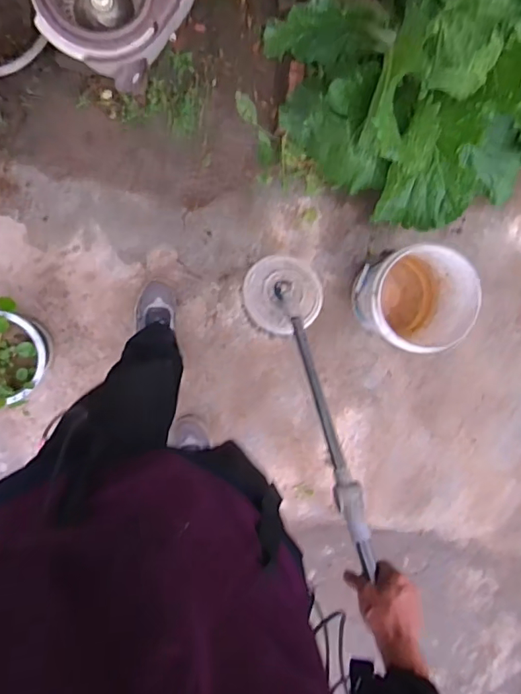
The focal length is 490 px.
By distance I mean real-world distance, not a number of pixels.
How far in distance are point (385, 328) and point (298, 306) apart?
13.81 inches

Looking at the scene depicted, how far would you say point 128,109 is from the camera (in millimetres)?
1299

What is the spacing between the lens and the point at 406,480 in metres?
1.503

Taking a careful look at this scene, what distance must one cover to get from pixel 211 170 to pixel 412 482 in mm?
1083

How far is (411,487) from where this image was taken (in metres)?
1.505

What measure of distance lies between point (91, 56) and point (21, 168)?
38.9cm

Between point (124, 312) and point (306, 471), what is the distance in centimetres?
69.4

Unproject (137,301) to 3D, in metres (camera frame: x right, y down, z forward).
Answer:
(-0.334, -0.125, 1.342)

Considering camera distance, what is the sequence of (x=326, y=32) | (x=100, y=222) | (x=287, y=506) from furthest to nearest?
(x=287, y=506) > (x=100, y=222) > (x=326, y=32)

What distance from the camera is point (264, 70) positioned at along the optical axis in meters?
1.299

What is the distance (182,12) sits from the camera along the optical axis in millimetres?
1230

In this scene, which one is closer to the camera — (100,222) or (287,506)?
(100,222)

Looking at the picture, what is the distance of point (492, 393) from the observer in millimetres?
1470

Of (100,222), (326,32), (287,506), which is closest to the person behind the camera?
(326,32)

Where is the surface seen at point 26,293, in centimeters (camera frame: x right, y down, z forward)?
(-61.5, -14.2, 130.3)

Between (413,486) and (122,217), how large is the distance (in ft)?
3.783

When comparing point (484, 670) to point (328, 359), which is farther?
point (484, 670)

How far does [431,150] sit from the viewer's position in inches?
45.76

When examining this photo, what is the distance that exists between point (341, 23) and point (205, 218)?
22.51 inches

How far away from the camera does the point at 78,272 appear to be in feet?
4.350

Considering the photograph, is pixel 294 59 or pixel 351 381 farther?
pixel 351 381

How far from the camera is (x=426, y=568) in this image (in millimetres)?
1547

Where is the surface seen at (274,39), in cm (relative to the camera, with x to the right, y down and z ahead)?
(3.1, -69.4, 111.5)
